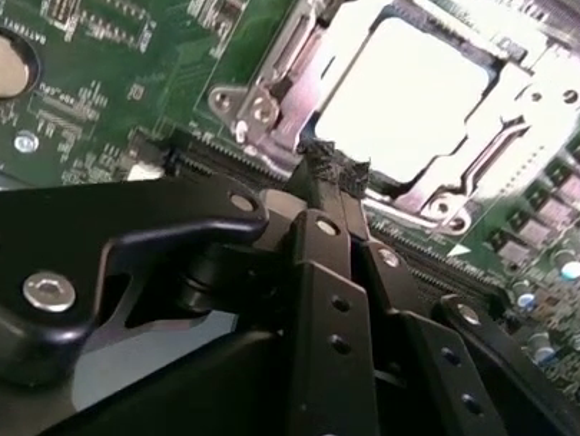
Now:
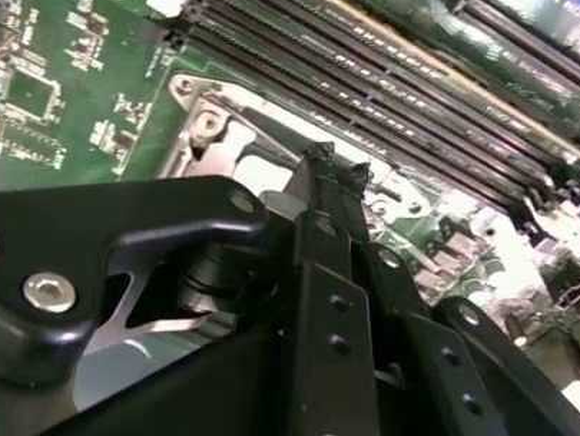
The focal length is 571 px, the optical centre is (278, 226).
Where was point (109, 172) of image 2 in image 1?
[206, 55]
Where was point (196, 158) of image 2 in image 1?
[322, 26]
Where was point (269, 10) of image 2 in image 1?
out of view
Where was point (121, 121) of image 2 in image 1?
out of view
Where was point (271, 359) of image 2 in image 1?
on the gripper
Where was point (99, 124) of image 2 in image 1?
out of view
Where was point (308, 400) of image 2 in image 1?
on the gripper
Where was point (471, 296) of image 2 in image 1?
out of view
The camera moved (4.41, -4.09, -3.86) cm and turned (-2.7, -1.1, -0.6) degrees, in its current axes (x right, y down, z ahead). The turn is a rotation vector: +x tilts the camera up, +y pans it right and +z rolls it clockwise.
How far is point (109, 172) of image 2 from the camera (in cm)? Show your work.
In image 1: (206, 55)
Lens distortion: small
With the camera's turn undone = (206, 55) rotated by (2.7, 1.1, 0.6) degrees = (218, 25)
Disparity in y = 25 − 172 = -147 px
Pixels from centre = 25 − 226 = -201 px
Depth = (focal length × move down − pixels from centre × move ahead) / disparity = (571 × (-4.09) − (-201) × (-3.86)) / (-147) = (-2335.39 − 775.86) / (-147) = -3111.25 / (-147) = 21.2 cm
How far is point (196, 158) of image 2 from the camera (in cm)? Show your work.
In image 1: (322, 26)
Lens distortion: small
With the camera's turn undone = (322, 26) rotated by (2.7, 1.1, 0.6) degrees = (336, -5)
Disparity in y = -5 − 158 = -163 px
Pixels from centre = -5 − 226 = -231 px
Depth = (focal length × move down − pixels from centre × move ahead) / disparity = (571 × (-4.09) − (-231) × (-3.86)) / (-163) = (-2335.39 − 891.66) / (-163) = -3227.05 / (-163) = 19.8 cm
